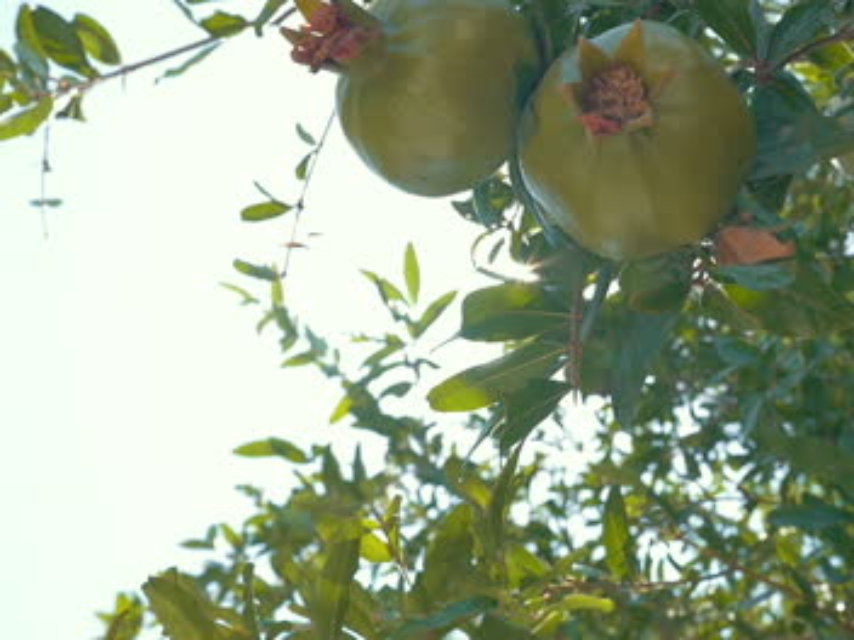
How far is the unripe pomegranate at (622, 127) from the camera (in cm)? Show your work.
Endpoints: (635, 20), (635, 259)
True span ≈ 7.9 cm
Apparent span = 259 − 20 = 239 px
Focal length ≈ 2100 px
Depth = focal length × true span / apparent span = 2100 × 7.9 / 239 = 69.4 cm
